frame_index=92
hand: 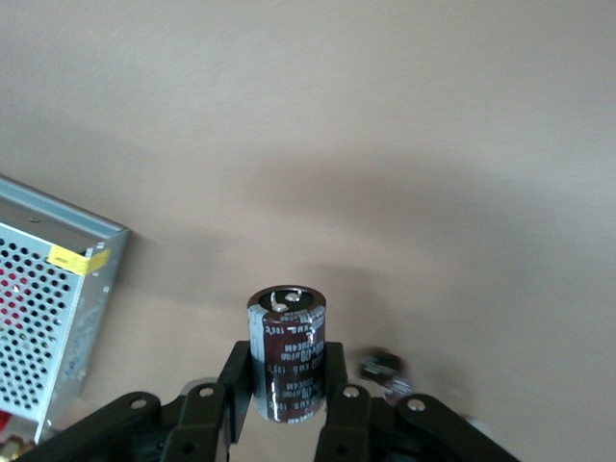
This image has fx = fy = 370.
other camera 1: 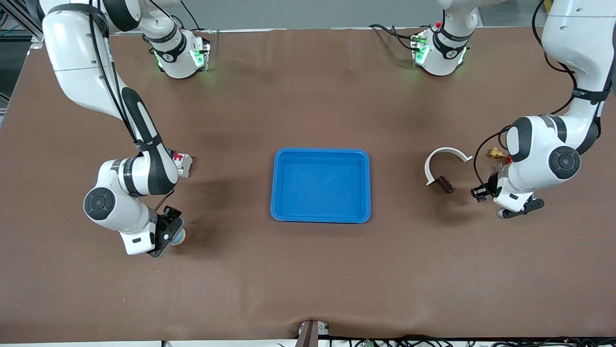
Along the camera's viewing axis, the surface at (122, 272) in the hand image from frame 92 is 23 centimetres out.
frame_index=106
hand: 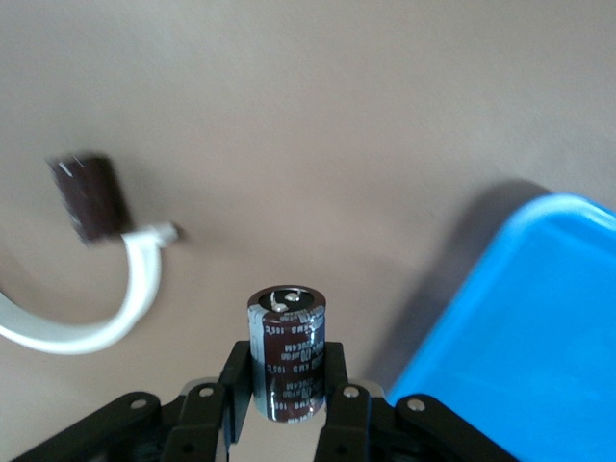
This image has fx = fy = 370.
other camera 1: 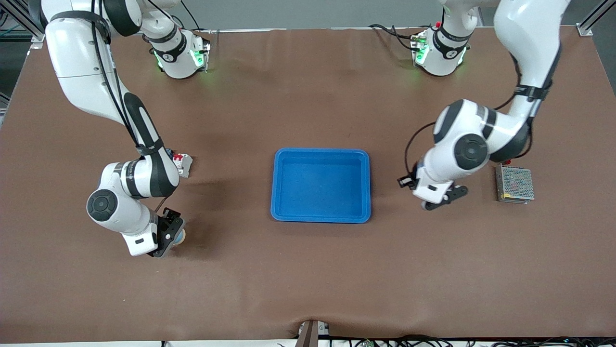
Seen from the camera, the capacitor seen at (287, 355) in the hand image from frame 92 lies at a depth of 14 centimetres.
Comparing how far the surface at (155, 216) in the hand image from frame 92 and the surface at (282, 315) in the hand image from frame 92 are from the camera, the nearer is the surface at (282, 315) in the hand image from frame 92.
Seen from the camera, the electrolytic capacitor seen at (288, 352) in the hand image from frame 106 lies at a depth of 14 centimetres.
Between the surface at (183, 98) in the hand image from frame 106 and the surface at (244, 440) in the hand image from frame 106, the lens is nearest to the surface at (183, 98) in the hand image from frame 106.
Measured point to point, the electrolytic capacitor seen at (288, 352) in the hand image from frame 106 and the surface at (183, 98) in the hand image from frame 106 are 20 centimetres apart.
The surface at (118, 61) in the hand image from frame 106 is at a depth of 25 centimetres.
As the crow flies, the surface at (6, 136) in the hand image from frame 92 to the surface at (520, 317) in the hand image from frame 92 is 32 centimetres.
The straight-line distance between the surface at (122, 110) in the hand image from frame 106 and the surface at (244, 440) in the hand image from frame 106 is 30 centimetres.
